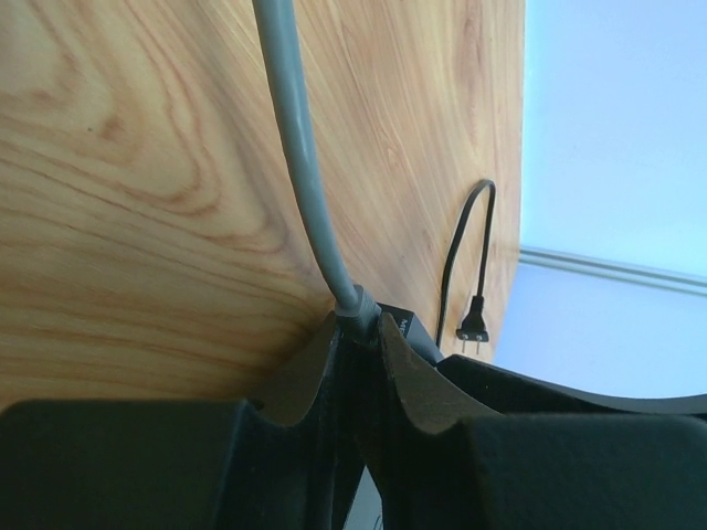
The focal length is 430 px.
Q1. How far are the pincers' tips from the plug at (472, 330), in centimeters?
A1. 26.1

